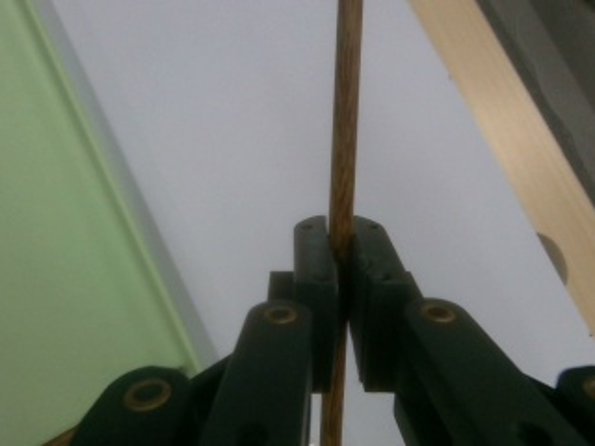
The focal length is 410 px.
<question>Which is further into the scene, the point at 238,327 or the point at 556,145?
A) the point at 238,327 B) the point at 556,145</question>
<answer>B</answer>
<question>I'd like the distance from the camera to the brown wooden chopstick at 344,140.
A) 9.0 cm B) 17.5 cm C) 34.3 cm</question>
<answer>A</answer>
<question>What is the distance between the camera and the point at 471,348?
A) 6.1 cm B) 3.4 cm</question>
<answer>A</answer>
